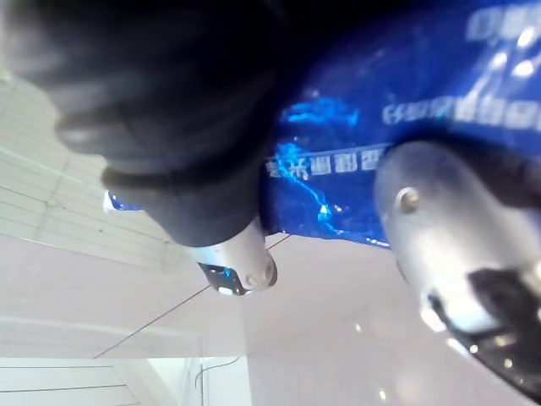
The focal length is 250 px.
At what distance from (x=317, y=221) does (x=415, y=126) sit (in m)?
0.053

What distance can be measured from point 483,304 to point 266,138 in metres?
0.071

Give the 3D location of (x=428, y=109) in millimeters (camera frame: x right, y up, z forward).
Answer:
(44, 28, 68)

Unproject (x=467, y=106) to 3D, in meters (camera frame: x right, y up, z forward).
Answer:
(0.051, 0.026, 0.064)

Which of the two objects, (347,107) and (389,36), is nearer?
(389,36)

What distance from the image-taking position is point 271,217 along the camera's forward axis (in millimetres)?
108

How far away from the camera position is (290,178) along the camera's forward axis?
110mm

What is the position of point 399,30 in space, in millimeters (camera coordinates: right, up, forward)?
(33, 44, 61)

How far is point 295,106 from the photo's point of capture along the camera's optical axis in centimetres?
9.7

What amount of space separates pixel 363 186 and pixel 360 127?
2.4 cm

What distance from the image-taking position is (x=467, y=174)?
0.052 metres

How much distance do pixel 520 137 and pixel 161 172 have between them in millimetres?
85

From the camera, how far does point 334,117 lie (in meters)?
0.094

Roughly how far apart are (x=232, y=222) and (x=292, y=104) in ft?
0.166

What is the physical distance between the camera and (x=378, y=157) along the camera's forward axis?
0.302 feet

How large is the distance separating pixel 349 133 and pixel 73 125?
0.281 feet

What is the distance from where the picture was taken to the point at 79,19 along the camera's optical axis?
4.3 cm

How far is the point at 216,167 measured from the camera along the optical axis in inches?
3.10

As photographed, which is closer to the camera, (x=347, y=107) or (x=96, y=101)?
(x=96, y=101)

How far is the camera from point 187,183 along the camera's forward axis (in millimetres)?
78
